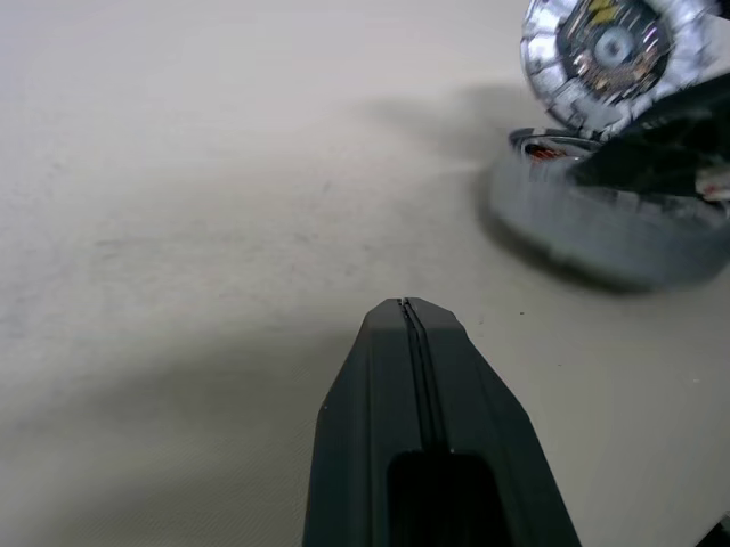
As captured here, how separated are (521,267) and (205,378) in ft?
0.382

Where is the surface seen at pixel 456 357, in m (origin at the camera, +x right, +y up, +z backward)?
(0.015, -0.013, -0.072)

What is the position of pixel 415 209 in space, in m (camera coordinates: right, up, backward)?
(0.022, 0.028, -0.186)

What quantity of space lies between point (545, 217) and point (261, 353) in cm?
10.7

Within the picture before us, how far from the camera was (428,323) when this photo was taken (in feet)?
0.266

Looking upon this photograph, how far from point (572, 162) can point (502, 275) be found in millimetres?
45

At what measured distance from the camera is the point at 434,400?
65 mm

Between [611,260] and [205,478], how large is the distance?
0.457 feet

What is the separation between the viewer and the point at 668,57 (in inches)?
6.82

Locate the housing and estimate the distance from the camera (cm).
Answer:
[606,235], 15.0 cm

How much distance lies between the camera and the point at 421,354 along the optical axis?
73mm

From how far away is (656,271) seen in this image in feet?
0.491

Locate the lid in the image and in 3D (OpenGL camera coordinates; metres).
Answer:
(610, 51), at (0.101, 0.092, -0.182)

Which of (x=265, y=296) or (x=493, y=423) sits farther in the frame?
(x=265, y=296)

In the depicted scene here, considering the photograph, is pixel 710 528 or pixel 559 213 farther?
pixel 559 213

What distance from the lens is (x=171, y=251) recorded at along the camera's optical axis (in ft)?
0.501

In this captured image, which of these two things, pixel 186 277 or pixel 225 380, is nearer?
pixel 225 380

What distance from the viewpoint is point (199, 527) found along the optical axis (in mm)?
95

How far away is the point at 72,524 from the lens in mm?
93
